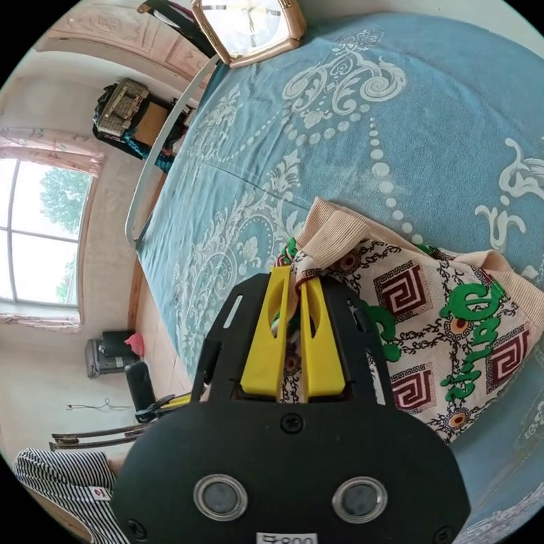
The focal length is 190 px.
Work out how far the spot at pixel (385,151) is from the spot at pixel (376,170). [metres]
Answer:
0.03 meters.
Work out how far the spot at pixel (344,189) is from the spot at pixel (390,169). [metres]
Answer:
0.07 meters.
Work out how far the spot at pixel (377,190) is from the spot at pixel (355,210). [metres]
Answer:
0.04 meters.
